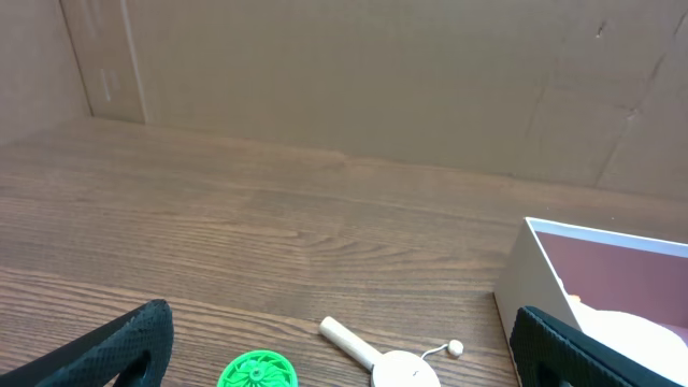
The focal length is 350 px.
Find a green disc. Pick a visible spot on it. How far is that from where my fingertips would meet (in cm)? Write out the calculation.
Where the fingertips would meet: pixel (341, 318), depth ≈ 9.5 cm
Green disc: pixel (261, 369), depth ≈ 23.3 cm
Forward = object depth - fingertip depth = 23.3 - 9.5 = 13.8 cm
Right of the fingertips ≈ -5.5 cm
Down from the fingertips ≈ 8.3 cm
Total distance = √(forward² + right² + down²) = √(13.8² + (-5.5)² + 8.3²) = 17.0 cm
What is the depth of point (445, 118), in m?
0.572
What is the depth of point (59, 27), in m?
0.558
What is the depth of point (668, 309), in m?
0.330
